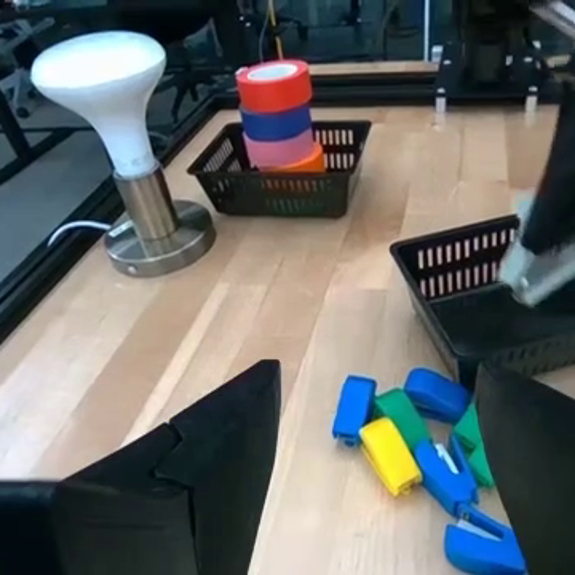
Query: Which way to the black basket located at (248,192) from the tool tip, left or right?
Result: Left.
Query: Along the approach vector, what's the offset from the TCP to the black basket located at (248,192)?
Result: Approx. 15.4 in.
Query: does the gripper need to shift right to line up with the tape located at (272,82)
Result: No.
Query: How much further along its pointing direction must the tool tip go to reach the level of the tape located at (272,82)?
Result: Approx. 14.4 in.
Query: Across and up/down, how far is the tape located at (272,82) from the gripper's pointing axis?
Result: 2.3 in left, 2.9 in up.
